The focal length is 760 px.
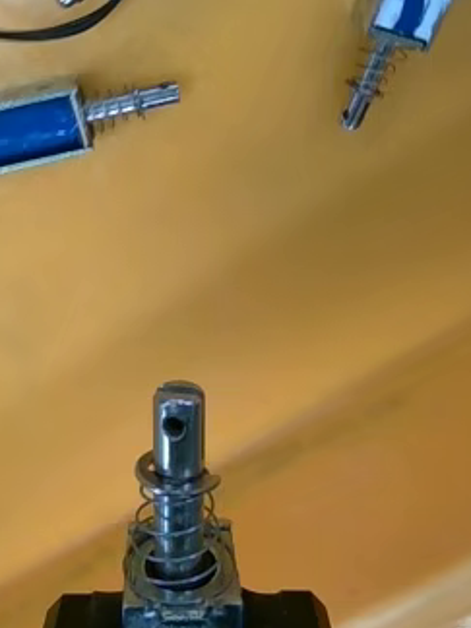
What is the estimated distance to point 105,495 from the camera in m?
0.24

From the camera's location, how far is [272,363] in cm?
22.0

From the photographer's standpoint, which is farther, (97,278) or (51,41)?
(97,278)

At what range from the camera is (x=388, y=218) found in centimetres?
20.1

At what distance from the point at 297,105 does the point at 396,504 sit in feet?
0.33

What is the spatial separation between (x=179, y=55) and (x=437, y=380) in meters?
0.11

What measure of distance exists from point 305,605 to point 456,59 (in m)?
0.14

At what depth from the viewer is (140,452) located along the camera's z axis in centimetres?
23.0

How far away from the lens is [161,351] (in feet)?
0.70

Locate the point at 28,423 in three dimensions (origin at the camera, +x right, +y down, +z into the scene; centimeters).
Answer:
(-6.0, 3.2, 22.1)

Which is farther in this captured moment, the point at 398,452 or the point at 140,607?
the point at 398,452

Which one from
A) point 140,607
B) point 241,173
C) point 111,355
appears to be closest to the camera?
point 140,607

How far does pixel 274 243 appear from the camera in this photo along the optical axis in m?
0.20

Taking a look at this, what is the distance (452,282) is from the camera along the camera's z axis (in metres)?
0.21

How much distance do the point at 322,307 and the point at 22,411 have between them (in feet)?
0.30

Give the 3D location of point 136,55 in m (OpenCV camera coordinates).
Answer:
(-0.023, -0.060, 0.172)

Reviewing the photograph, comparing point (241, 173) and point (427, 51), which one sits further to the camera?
point (241, 173)

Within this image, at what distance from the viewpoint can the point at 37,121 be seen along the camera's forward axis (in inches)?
6.52

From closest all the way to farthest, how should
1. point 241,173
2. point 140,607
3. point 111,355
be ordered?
point 140,607 < point 241,173 < point 111,355

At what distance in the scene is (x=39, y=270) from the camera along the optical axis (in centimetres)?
19.7

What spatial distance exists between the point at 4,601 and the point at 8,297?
108 mm

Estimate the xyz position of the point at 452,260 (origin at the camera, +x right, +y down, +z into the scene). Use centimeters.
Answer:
(5.9, -1.5, 21.0)

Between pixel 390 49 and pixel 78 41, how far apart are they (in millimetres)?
71
